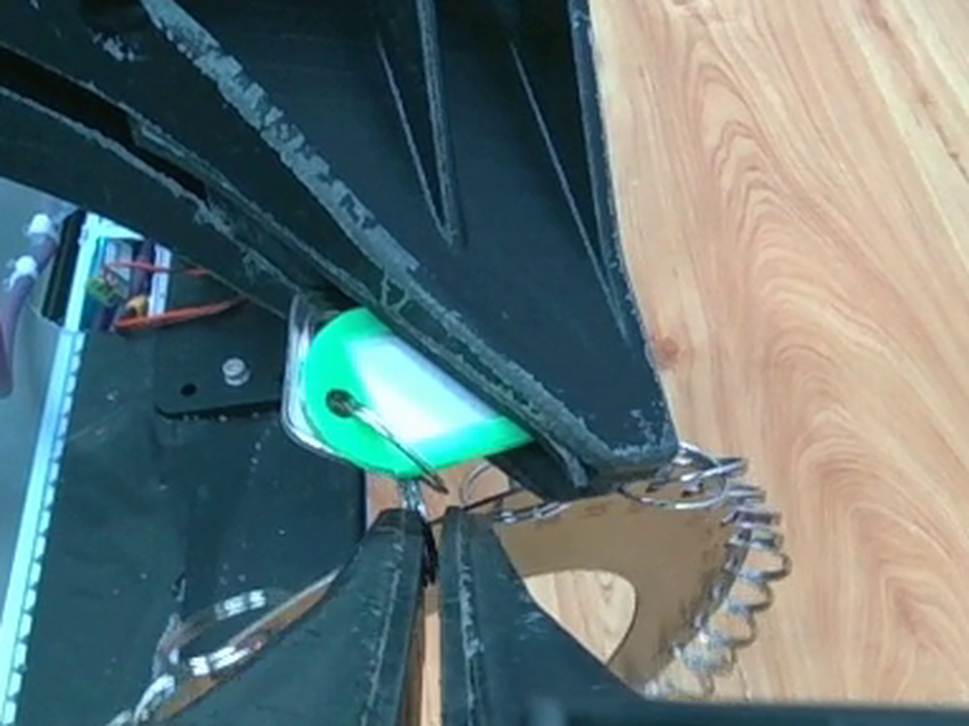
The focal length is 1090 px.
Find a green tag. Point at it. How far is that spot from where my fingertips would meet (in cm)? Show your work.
Where the fingertips would meet: at (388, 543), depth ~ 14.9 cm
Green tag: at (393, 416), depth ~ 13.9 cm
Forward = object depth - fingertip depth = 13.9 - 14.9 = -1.0 cm
Right of the fingertips ~ 0.1 cm
Down from the fingertips ~ -1.7 cm
Total distance = sqrt(forward**2 + right**2 + down**2) = sqrt((-1.0)**2 + 0.1**2 + (-1.7)**2) = 2.0 cm
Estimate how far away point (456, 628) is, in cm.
10.0
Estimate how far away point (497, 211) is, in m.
0.140
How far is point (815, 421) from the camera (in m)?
0.385
